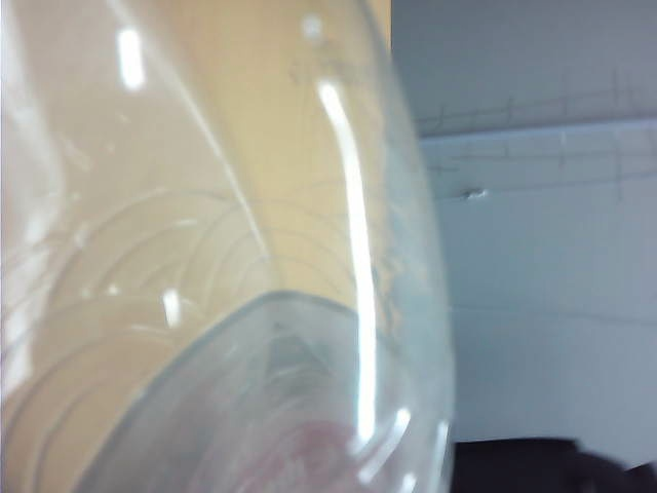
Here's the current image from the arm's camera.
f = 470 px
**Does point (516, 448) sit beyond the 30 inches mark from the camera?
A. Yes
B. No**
A

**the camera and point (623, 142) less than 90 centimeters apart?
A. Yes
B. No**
B

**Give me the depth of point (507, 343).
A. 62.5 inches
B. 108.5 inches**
A

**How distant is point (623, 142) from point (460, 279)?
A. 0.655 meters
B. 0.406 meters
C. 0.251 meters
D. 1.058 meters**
A

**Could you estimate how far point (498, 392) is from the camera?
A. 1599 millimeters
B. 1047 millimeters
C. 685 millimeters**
A

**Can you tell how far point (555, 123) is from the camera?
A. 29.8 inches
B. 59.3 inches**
B

